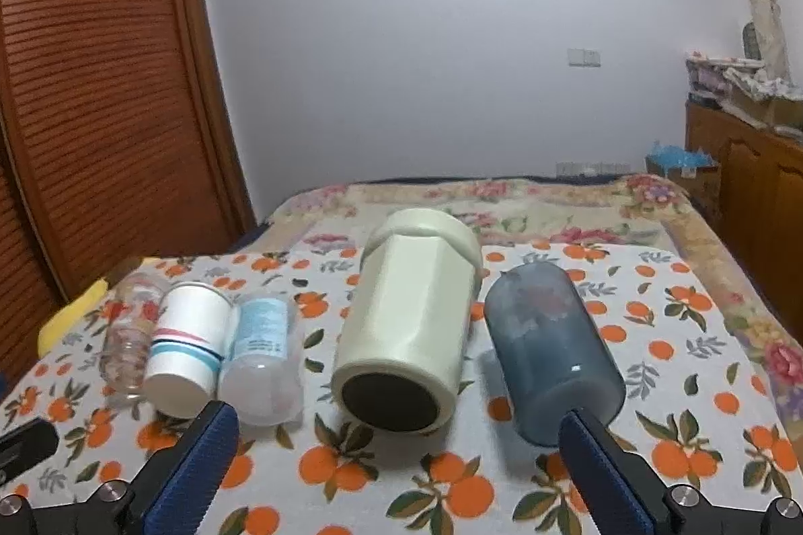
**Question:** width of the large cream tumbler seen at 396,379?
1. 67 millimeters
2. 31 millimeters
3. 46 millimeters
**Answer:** 1.

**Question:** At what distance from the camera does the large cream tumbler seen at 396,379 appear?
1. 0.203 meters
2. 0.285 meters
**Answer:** 1.

